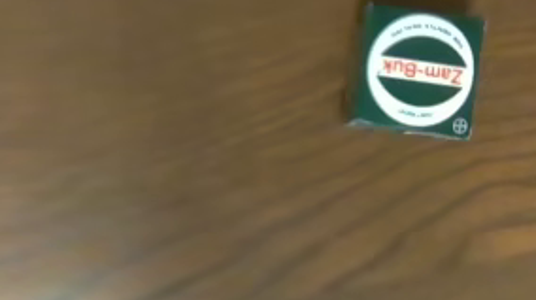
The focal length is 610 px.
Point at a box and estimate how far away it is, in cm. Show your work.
Location: (414, 83)
Edges: (356, 63), (477, 80)
Size in the image = √((477 - 356)² + (80 - 63)²) = 122 px
Actual size ≈ 6.3 cm
Distance = focal length · actual size / size in the image = 610 · 6.3 / 122 = 31.5 cm
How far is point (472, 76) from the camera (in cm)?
31.1
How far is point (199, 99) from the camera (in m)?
0.33
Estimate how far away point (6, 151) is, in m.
0.32
